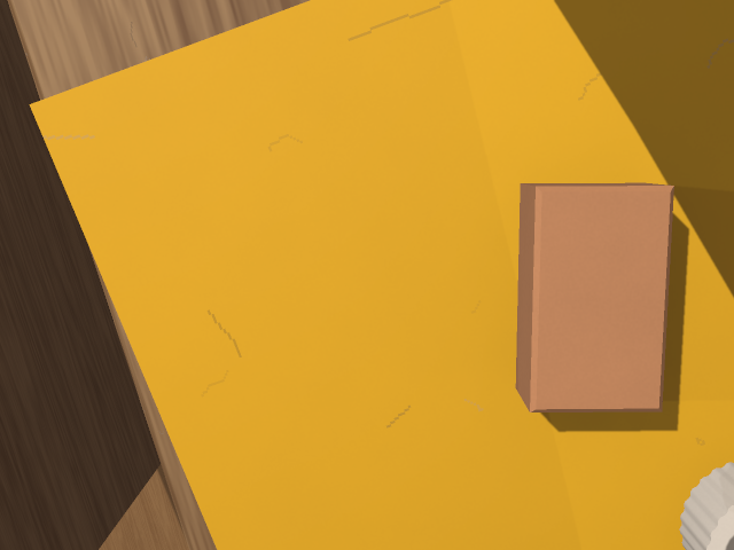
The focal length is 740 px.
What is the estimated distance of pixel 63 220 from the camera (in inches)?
40.24

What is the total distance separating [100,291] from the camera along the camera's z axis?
107.8 centimetres

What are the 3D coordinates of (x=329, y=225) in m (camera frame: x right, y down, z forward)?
(-0.009, -0.013, 0.190)

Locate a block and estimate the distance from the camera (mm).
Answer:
(593, 296), 169 mm

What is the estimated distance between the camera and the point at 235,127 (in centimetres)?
18.7

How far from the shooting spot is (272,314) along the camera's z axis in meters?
0.194

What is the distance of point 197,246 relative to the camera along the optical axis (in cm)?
19.1

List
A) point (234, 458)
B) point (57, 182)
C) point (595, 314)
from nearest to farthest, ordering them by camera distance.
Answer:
point (595, 314) → point (234, 458) → point (57, 182)

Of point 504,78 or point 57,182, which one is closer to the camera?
point 504,78

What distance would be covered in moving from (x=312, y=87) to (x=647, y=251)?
3.51 inches

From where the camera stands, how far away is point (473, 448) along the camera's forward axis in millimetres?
198

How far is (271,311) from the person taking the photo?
0.635 ft

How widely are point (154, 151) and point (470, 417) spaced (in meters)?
0.106

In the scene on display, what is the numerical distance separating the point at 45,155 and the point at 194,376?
93.0 centimetres

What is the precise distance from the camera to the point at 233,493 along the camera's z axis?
202 mm

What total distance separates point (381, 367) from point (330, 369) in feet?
0.043

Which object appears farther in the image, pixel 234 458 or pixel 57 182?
pixel 57 182

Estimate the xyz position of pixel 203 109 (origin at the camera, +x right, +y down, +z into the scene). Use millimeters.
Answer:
(-40, -41, 186)
